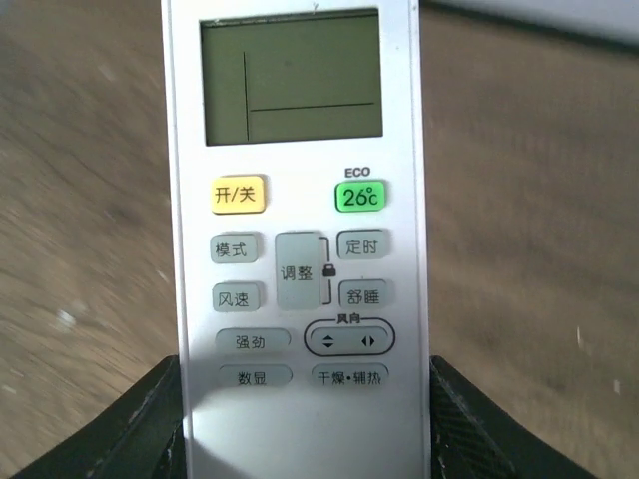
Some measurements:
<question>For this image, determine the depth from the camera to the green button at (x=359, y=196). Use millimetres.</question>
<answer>It's roughly 84 millimetres from the lens.</answer>
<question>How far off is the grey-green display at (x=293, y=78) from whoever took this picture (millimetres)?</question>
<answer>Depth: 84 millimetres.</answer>
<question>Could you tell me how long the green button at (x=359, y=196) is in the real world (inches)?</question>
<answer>That's around 0.4 inches.</answer>
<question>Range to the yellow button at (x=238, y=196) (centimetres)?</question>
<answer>Estimated at 8.5 centimetres.</answer>
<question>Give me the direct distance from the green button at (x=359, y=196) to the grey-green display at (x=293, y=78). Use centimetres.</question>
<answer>Looks like 2.9 centimetres.</answer>
